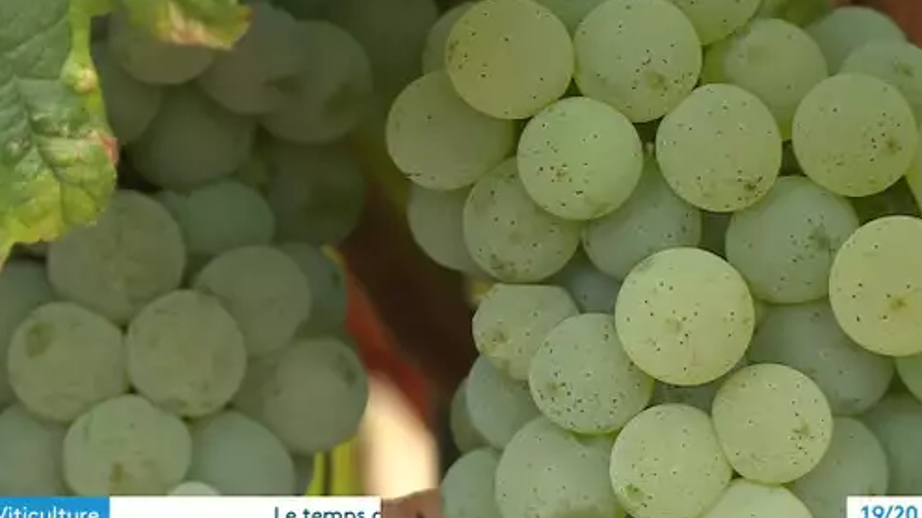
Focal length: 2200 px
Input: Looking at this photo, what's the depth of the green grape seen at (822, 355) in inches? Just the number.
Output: 9.2
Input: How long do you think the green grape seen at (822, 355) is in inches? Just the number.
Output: 0.6
